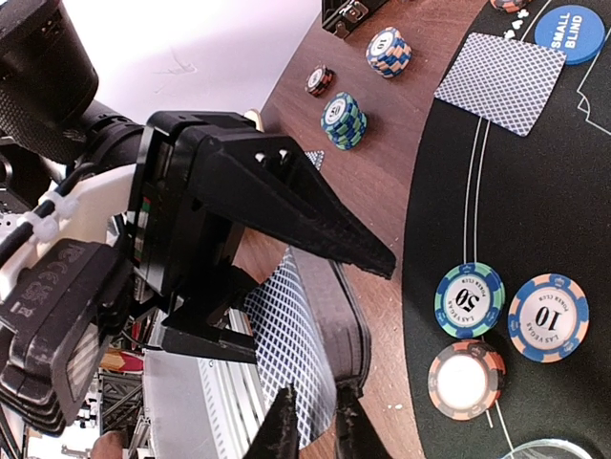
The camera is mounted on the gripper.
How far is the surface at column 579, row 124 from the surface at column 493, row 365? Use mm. 131 mm
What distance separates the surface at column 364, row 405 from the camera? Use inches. 7.7 in
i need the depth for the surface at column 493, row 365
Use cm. 12.5 cm
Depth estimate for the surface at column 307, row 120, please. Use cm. 36.9 cm
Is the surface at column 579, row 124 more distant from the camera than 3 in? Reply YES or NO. YES
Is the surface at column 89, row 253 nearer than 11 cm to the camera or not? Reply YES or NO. YES
